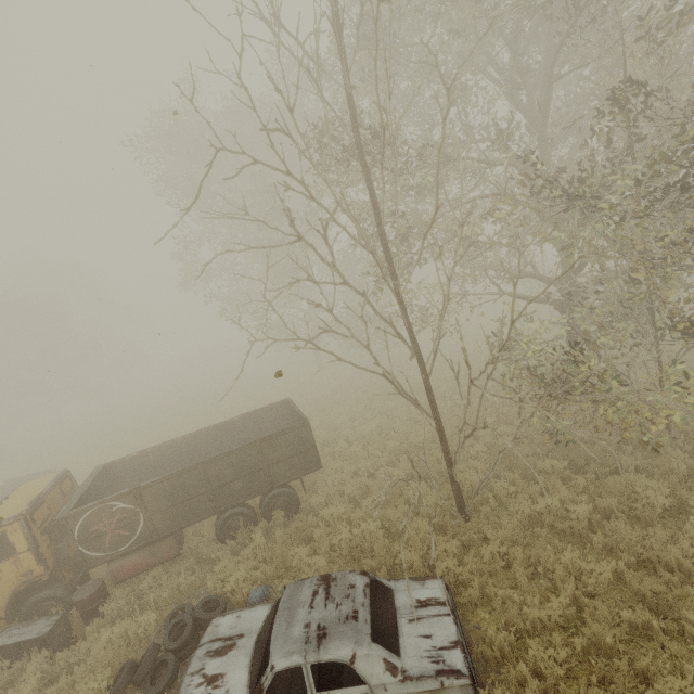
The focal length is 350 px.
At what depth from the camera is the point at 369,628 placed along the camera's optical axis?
16.0 feet

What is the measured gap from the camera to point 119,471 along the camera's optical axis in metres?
10.4

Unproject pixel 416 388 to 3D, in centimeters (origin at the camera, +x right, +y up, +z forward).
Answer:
(322, -192, 1600)

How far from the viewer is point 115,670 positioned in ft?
21.0

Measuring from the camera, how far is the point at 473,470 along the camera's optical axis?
9.18m

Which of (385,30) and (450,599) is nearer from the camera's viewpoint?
(450,599)

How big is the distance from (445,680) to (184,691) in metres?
3.78

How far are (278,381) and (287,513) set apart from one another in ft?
53.0

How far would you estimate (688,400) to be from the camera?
18.9ft

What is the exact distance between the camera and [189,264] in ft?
74.4

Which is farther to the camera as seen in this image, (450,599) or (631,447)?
(631,447)

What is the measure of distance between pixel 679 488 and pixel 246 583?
354 inches

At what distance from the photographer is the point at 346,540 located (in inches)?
313

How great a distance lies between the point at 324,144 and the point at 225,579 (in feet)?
34.6

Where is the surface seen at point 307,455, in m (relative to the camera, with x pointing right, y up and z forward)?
(-1.09, -3.01, 9.58)

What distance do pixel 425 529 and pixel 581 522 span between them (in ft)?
9.74

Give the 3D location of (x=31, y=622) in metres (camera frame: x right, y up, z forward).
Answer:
(-6.64, -5.82, 7.32)

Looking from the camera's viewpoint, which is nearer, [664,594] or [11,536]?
[664,594]

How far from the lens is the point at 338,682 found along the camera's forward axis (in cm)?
525

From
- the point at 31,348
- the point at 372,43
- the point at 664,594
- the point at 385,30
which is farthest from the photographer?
the point at 31,348

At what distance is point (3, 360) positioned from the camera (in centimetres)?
2664

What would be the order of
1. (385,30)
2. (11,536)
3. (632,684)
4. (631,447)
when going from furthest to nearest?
(385,30) > (631,447) > (11,536) > (632,684)

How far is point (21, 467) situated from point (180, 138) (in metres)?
20.5
